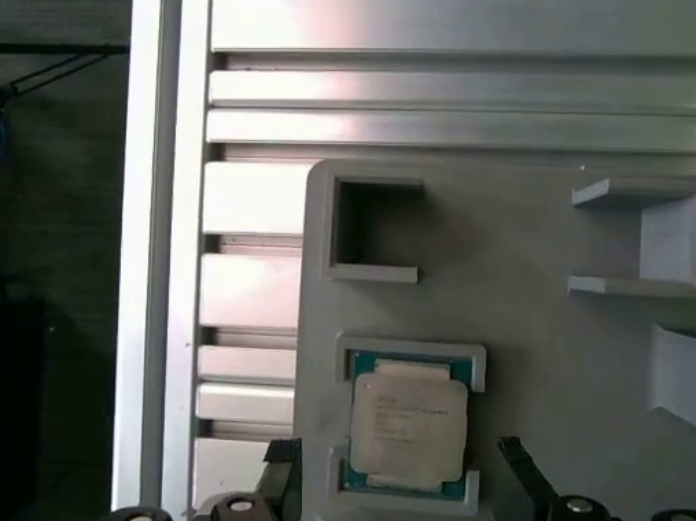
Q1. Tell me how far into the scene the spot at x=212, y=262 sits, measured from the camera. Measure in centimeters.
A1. approx. 23.8 centimeters

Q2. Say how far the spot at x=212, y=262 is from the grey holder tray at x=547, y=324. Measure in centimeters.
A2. approx. 14.2 centimeters

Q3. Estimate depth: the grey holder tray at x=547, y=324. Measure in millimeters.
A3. approx. 215 millimeters

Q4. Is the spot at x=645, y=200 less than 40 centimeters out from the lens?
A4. yes

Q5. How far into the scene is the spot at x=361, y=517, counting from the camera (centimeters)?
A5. approx. 22.3 centimeters

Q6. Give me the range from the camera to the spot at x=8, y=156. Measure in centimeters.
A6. approx. 117.4 centimeters

